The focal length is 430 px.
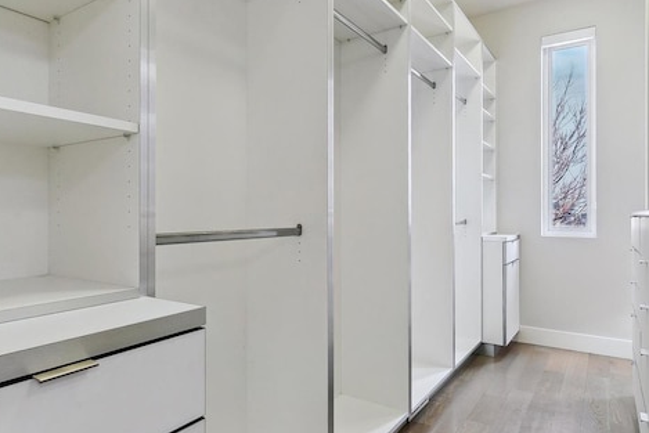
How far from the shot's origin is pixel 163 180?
1.51 meters

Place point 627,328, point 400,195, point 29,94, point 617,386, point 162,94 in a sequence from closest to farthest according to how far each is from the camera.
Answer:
point 29,94, point 162,94, point 400,195, point 617,386, point 627,328

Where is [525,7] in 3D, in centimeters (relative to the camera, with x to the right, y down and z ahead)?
(174, -181, 376)

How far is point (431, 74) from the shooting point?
116 inches

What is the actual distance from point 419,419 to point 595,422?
0.95m

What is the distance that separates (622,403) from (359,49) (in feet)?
8.54

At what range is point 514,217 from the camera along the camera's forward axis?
152 inches

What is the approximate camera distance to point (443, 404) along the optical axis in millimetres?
2559

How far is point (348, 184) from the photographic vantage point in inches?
95.0

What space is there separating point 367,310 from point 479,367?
54.3 inches

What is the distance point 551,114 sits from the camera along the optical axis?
374 centimetres

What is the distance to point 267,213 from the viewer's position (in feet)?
5.73

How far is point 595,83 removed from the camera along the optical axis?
11.6ft

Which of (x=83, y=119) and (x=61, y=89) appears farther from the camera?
(x=61, y=89)

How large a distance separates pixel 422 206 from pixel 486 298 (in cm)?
103

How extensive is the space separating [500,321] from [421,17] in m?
2.29

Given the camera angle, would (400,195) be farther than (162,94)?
Yes

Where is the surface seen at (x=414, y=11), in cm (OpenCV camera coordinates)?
(55, -125, 264)

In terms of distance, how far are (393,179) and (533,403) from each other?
1619 millimetres

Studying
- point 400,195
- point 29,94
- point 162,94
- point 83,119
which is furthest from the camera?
point 400,195

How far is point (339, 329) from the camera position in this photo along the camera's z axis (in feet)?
8.08

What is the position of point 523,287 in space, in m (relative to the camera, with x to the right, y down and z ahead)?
(1.76, 0.62, 3.82)

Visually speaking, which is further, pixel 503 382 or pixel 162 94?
pixel 503 382
